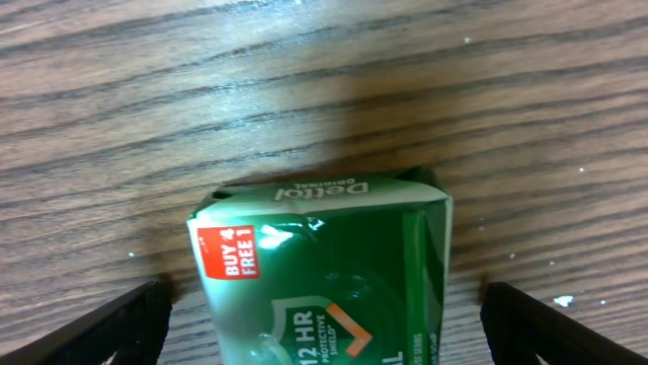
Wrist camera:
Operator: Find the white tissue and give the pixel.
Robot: No white tissue in view.
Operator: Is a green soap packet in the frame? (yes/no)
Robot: Yes.
